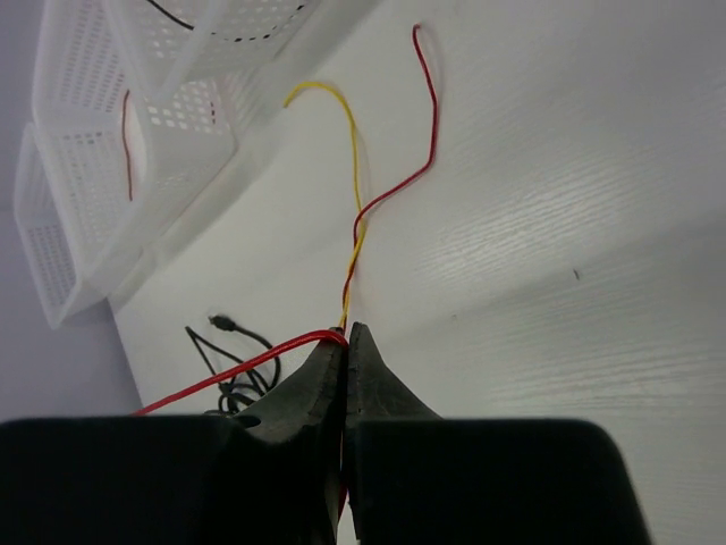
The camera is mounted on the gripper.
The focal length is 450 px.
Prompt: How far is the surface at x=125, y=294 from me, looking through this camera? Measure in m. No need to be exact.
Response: 0.80 metres

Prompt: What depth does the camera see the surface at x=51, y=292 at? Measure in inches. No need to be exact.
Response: 34 inches

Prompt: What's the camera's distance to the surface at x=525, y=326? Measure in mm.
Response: 273 millimetres

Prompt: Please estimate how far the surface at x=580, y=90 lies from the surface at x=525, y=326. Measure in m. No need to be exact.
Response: 0.13 metres

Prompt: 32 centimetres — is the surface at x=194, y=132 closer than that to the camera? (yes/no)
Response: no

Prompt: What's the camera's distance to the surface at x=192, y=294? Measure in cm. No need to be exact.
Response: 60 centimetres

